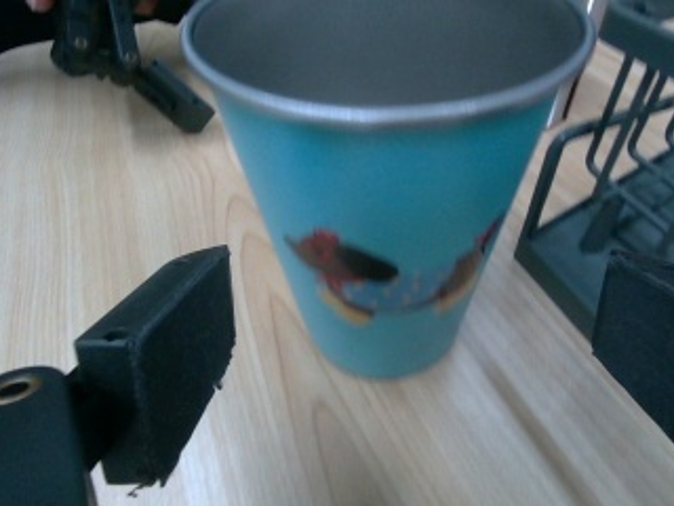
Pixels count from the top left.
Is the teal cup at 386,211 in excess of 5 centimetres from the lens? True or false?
True
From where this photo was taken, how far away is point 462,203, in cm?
About 9.3 centimetres from the camera.
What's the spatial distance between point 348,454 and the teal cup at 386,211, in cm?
About 9.0 centimetres apart.
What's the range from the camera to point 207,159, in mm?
Roughly 256 millimetres from the viewpoint.
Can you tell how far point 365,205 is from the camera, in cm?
Close to 9.1 centimetres.
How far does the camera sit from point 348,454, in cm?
It's roughly 14.5 centimetres from the lens.
